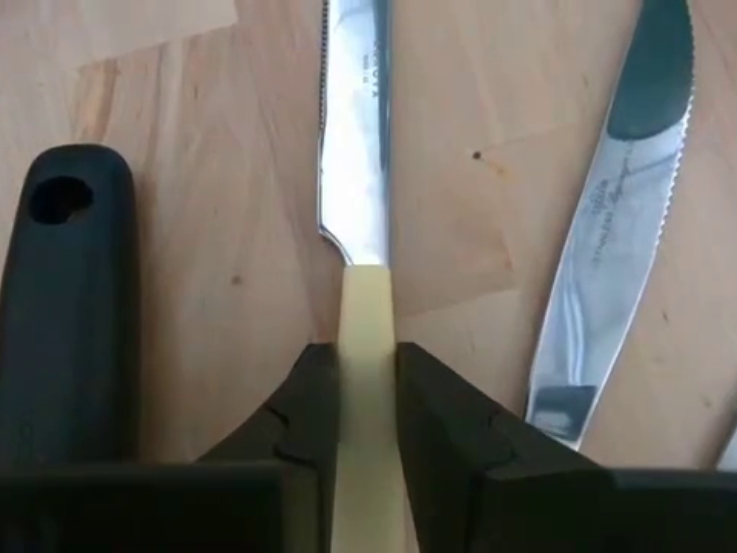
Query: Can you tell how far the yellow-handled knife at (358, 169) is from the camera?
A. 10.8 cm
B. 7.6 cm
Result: A
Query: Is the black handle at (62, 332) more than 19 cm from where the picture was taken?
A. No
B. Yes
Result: A
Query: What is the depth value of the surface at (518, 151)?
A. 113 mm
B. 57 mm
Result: A
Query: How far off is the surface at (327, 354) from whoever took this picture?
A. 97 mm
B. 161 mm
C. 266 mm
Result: A
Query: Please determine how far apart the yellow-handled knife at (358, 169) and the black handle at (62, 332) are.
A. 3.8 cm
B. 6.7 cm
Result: B
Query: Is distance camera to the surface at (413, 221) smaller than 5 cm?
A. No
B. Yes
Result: A
